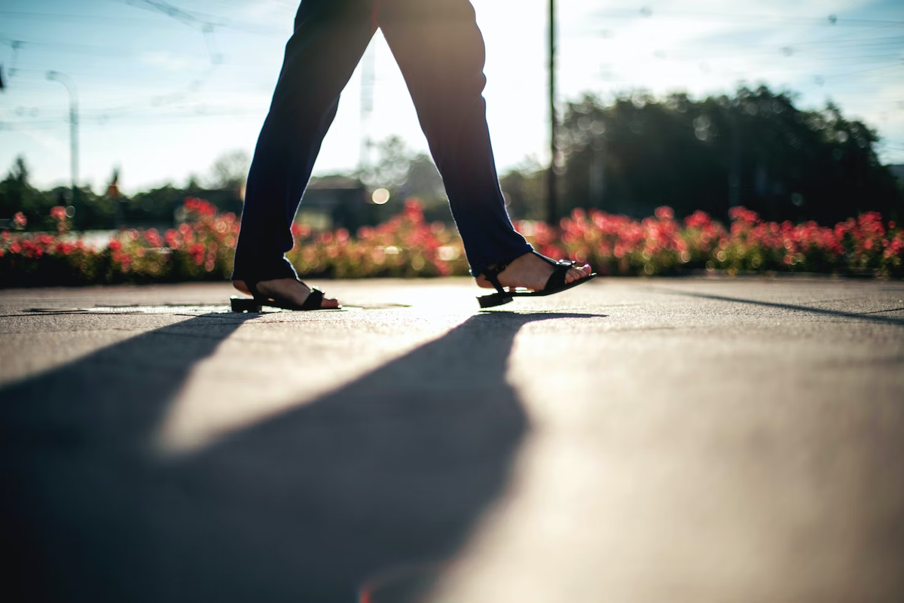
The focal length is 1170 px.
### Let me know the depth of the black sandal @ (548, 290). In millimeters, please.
Roughly 2456 mm.

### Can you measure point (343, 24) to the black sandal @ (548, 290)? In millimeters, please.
Roughly 697 mm.

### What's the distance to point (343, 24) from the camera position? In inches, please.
Roughly 95 in.

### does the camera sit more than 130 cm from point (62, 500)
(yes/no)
Yes.

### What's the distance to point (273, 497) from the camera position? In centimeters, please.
Roughly 164 cm.

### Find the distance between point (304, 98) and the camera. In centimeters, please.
Roughly 241 cm.

